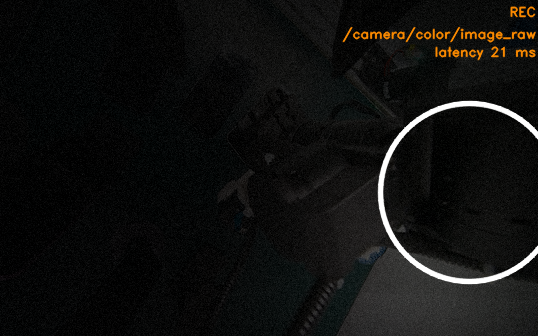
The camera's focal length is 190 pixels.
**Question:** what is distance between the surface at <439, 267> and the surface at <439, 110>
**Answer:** 62.9 centimetres.

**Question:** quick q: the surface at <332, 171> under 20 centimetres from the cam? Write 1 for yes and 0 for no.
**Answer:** 1

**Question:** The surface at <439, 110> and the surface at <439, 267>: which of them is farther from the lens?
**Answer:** The surface at <439, 267>.

